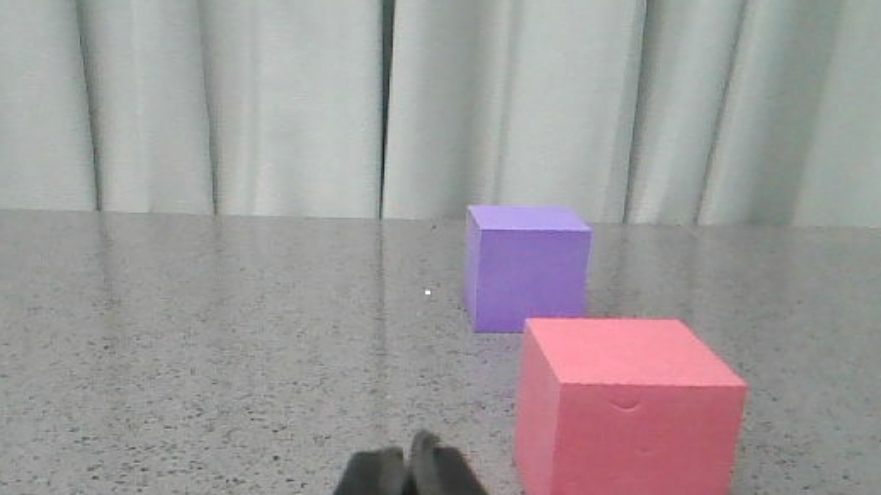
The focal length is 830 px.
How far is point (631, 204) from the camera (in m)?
0.74
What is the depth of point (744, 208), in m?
0.73
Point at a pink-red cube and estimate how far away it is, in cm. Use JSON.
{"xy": [628, 403], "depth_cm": 26.3}
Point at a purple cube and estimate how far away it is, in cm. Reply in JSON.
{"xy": [526, 271], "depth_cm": 45.6}
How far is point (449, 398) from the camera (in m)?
0.39
